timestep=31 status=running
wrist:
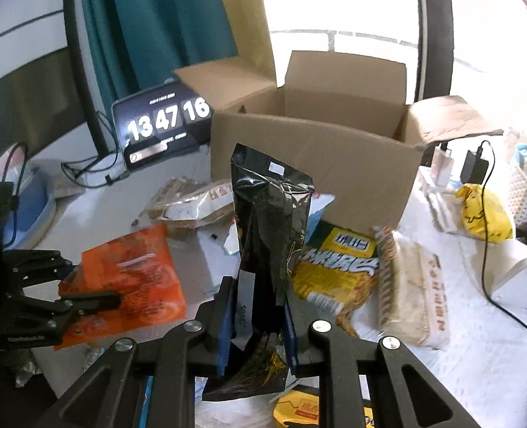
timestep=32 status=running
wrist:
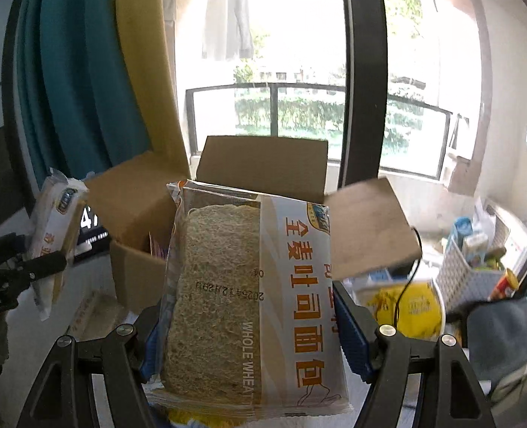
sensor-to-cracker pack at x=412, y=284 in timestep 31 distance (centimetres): 17.6
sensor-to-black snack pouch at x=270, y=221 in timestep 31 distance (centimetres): 9.8
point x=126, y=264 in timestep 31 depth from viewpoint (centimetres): 16.5
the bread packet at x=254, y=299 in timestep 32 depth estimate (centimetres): 9.5
